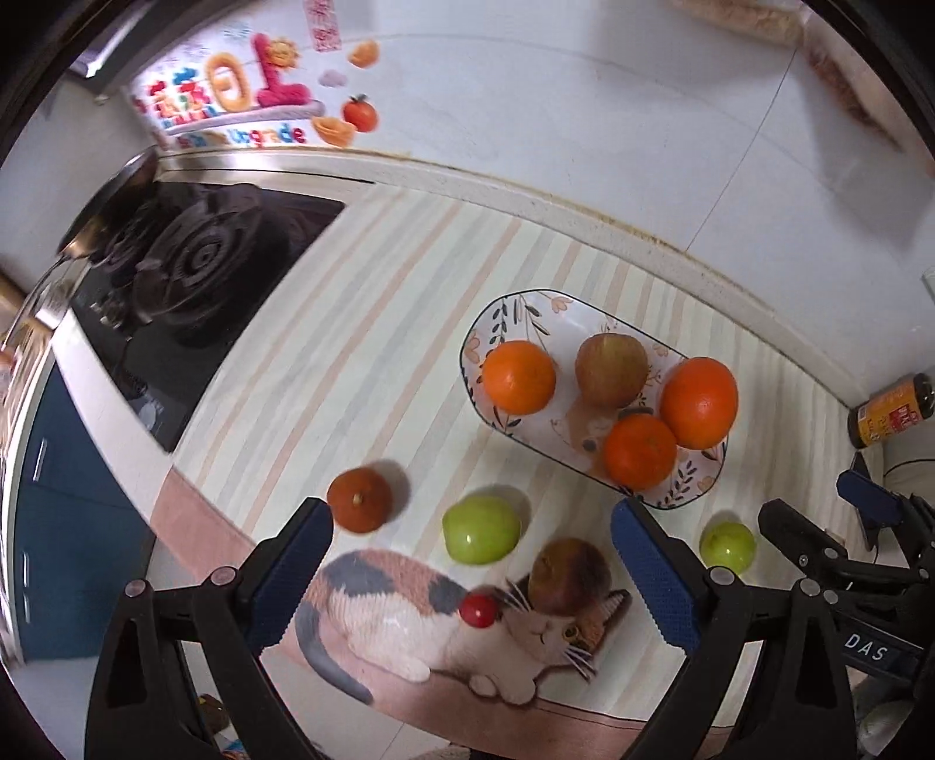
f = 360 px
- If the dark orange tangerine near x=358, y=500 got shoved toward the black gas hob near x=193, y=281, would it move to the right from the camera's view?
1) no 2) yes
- 1
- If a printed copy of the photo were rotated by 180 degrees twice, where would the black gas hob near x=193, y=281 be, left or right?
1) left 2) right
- 1
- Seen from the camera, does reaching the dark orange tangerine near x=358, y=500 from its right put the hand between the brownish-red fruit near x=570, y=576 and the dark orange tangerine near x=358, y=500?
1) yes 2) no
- 1
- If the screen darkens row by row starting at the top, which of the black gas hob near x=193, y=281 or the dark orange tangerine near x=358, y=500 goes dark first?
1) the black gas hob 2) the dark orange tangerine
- 1
